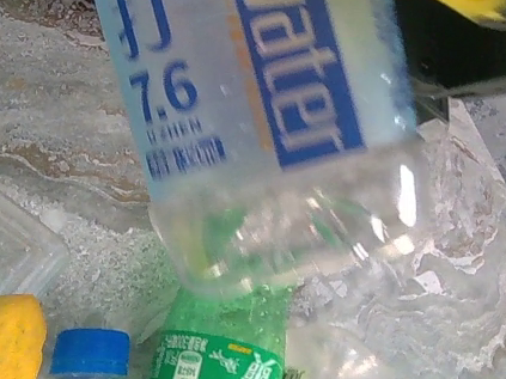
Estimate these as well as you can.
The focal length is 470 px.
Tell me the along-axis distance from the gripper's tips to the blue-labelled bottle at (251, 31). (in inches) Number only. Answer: 0.8
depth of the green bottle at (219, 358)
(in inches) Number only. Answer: 7.7
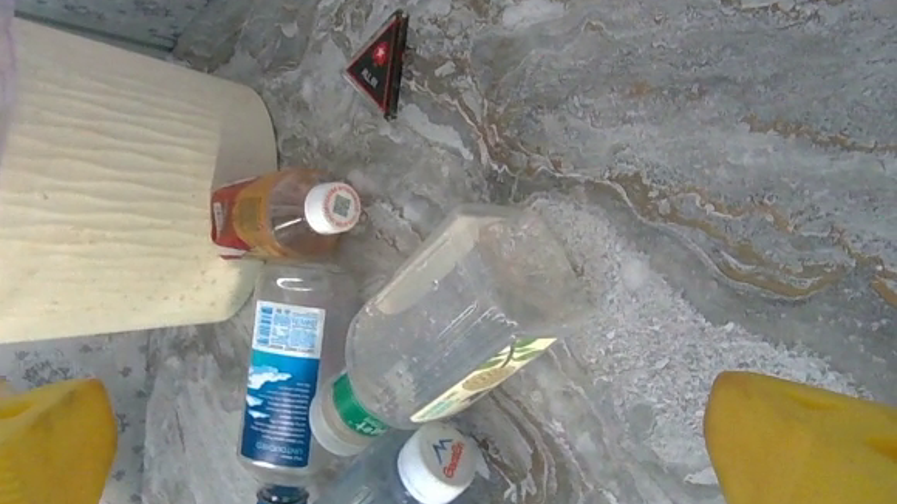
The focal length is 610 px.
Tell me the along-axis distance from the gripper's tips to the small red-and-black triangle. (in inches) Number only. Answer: 12.1
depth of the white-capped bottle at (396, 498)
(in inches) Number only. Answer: 10.5
